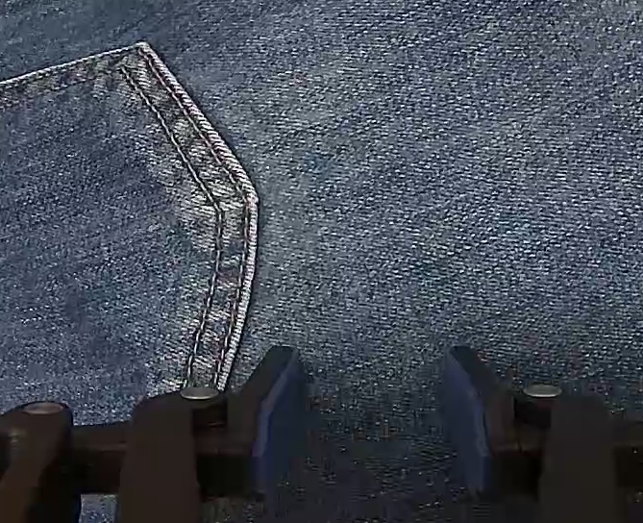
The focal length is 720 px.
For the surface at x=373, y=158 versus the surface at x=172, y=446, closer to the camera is the surface at x=172, y=446.
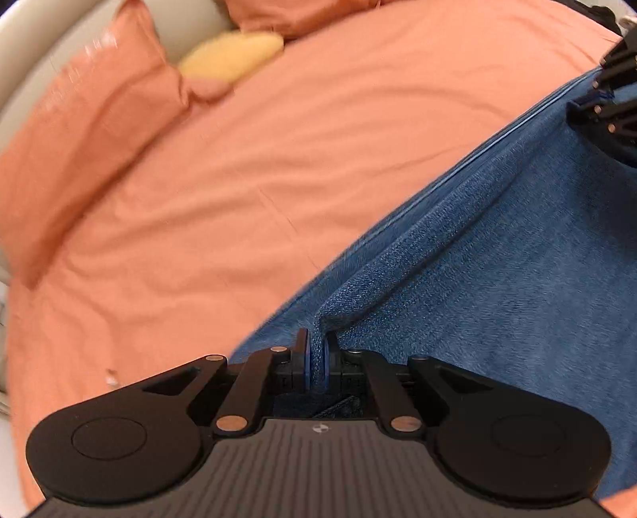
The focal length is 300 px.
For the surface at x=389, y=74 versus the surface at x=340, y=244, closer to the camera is the surface at x=340, y=244.
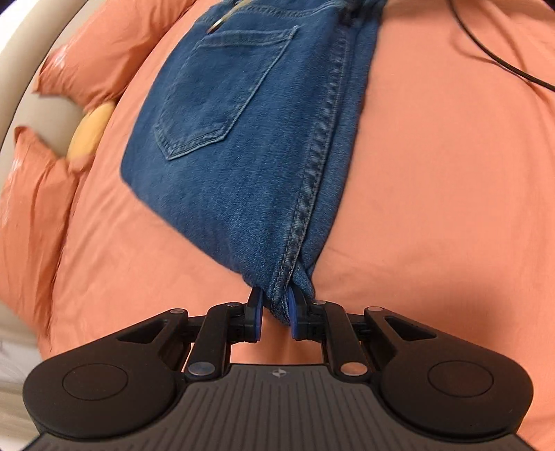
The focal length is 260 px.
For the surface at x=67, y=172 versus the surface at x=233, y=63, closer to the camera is the surface at x=233, y=63.
